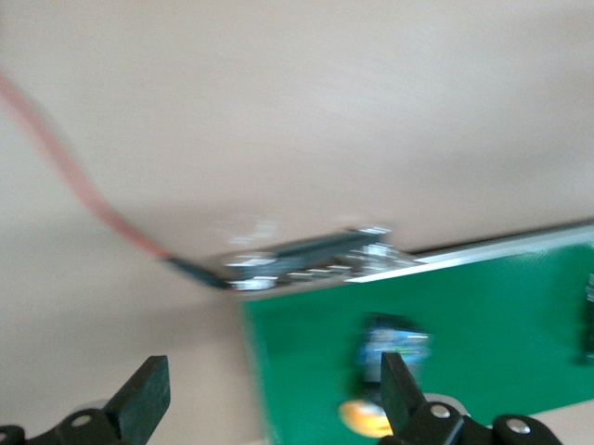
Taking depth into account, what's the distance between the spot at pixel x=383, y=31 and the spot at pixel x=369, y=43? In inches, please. 0.6 inches
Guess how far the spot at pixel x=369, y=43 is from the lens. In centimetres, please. 29.4 centimetres
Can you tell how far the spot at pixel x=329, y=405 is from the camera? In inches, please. 10.9 inches
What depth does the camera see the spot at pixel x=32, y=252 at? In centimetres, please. 28.3 centimetres
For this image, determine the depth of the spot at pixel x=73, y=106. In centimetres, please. 26.8 centimetres
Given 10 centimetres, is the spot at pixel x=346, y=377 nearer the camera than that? no
